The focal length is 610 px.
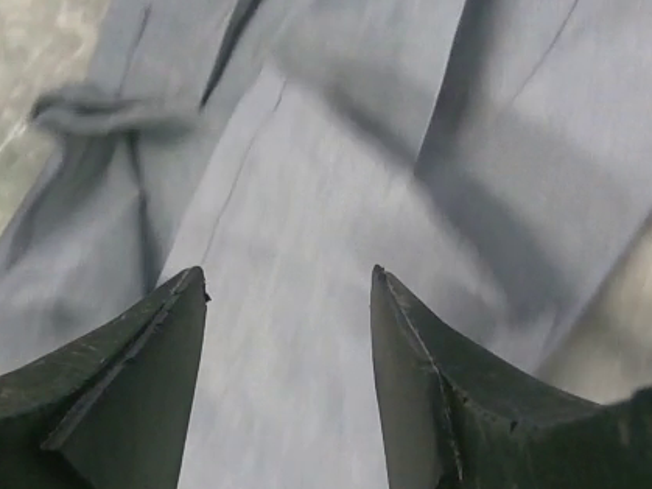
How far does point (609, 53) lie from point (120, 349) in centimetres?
18.0

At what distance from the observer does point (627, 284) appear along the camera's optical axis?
20.0 cm

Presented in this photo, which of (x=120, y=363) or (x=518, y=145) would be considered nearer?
(x=120, y=363)

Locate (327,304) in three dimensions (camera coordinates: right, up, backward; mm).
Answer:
(0, -21, -214)

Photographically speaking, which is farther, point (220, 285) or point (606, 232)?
point (220, 285)

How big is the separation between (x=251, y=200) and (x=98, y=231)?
9.2 cm

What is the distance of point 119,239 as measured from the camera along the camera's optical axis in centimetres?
27.6

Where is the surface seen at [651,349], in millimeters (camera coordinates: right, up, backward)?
(103, -33, -198)

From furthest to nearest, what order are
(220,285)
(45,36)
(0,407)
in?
1. (45,36)
2. (220,285)
3. (0,407)

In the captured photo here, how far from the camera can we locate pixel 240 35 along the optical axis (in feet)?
0.886

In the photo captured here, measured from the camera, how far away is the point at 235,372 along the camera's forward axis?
9.04 inches

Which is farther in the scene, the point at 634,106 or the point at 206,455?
the point at 206,455

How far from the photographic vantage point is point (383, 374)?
123 millimetres

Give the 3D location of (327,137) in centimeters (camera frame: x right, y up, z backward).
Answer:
(0.0, 3.8, -21.5)

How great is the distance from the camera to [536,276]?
21.1 cm

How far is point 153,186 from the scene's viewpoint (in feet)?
0.945

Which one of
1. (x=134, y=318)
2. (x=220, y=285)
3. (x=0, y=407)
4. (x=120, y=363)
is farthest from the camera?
(x=220, y=285)

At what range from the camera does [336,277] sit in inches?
8.33

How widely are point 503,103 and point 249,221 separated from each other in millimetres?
100

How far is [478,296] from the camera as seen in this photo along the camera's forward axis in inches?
7.67

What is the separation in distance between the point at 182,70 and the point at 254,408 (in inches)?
6.41

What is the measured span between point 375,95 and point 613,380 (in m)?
0.127

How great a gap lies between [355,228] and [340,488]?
0.293 ft
